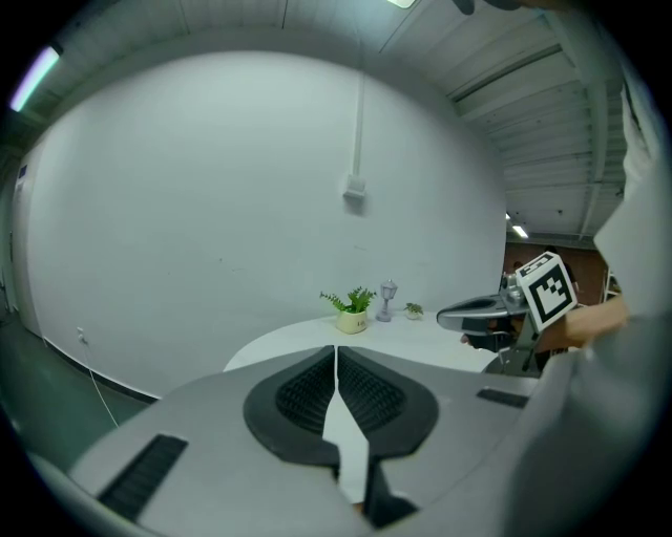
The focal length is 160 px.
Prompt: what depth is the spot at pixel (224, 242) at
[A] 550 millimeters
[B] 1009 millimeters
Response: [A]

Prompt: Who's farther from the camera here, the spot at pixel (270, 261) or the spot at pixel (275, 336)?
[A] the spot at pixel (270, 261)
[B] the spot at pixel (275, 336)
Response: [A]

Prompt: What is the Euclidean distance between the spot at pixel (421, 338) and the spot at pixel (391, 304)?
[A] 439 millimeters
[B] 109 millimeters
[C] 173 millimeters
[D] 276 millimeters
Response: [D]

Prompt: Distance of the spot at pixel (194, 317) from the lens?
[A] 537 millimeters
[B] 54 millimeters
[C] 250 millimeters
[D] 116 millimeters
Response: [A]

Prompt: In this picture, how far from the camera is the spot at pixel (229, 242)?
[A] 297 millimeters
[B] 557 millimeters
Response: [B]

Prompt: Which is at less depth: the spot at pixel (421, 338) or the spot at pixel (391, 304)?
[A] the spot at pixel (391, 304)
[B] the spot at pixel (421, 338)
Response: [B]

Prompt: Work out how far the spot at pixel (275, 336) is from the spot at pixel (194, 317).
[A] 667 millimeters
[B] 415 millimeters
Response: [B]

Prompt: how far between the spot at pixel (229, 242) and the spot at pixel (224, 242)
Response: 22 millimeters.

